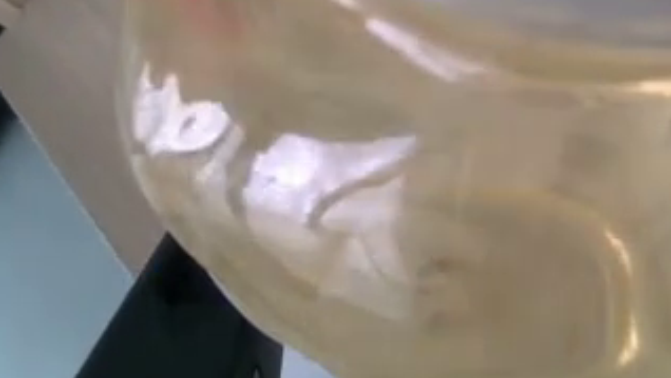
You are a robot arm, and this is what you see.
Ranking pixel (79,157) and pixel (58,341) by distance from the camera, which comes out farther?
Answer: Pixel (58,341)
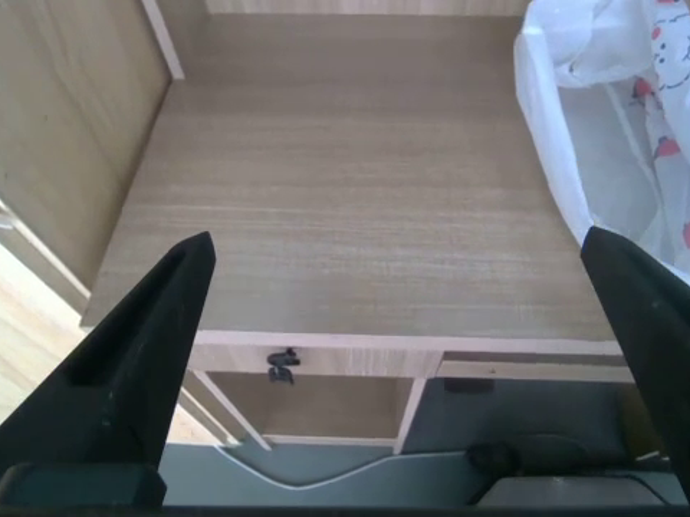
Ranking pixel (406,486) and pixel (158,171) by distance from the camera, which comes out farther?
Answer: Pixel (406,486)
